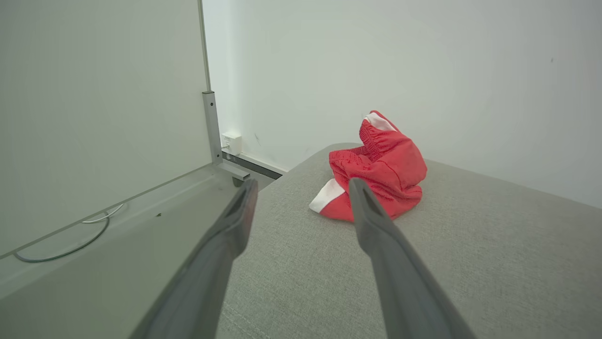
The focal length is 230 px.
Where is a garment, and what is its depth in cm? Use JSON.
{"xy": [385, 163], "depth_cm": 30.2}
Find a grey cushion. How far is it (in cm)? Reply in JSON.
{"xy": [504, 238], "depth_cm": 27.6}
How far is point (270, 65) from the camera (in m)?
0.813
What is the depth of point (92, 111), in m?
0.573
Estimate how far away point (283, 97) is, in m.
0.838
